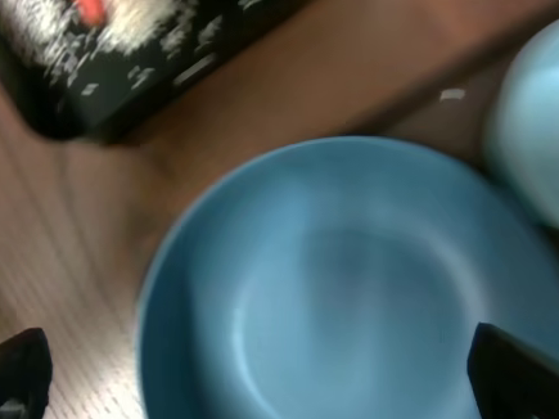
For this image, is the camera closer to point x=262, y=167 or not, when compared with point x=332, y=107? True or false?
true

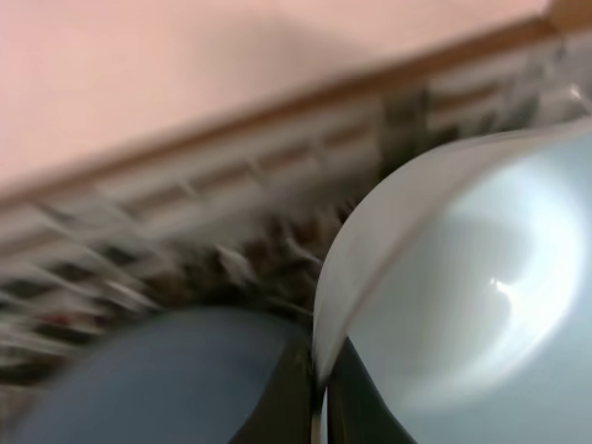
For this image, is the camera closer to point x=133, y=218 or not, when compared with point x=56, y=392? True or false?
false

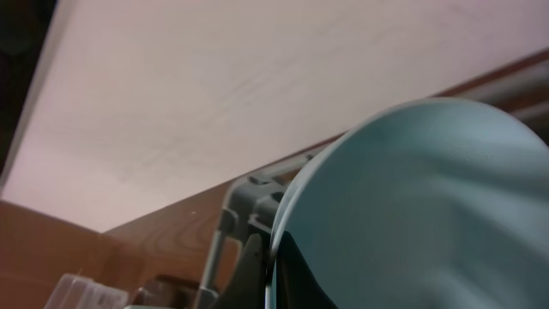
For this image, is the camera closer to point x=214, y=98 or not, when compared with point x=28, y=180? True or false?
true

